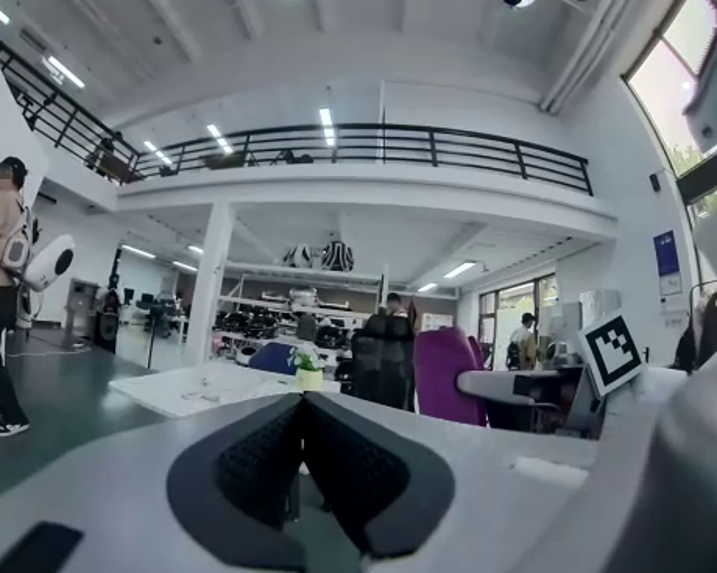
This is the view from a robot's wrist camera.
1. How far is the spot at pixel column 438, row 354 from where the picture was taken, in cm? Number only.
27.0
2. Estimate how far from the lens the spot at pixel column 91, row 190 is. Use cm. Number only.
203.8
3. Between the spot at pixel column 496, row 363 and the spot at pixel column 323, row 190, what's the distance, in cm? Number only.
541.8
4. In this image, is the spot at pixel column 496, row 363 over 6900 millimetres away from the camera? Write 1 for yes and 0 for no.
0
